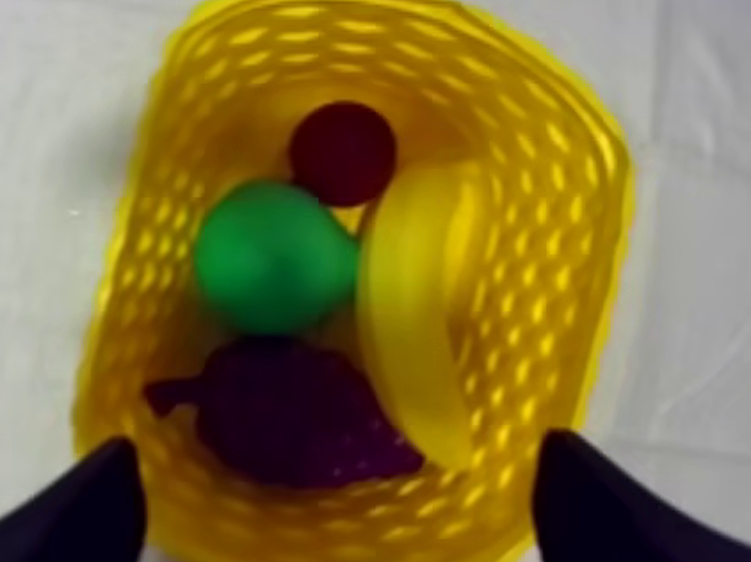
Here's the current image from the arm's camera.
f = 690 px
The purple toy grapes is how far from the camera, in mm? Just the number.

281

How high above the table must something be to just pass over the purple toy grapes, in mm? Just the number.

43

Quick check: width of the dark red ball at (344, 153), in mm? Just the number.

44

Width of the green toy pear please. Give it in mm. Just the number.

60

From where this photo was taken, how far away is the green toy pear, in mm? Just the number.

262

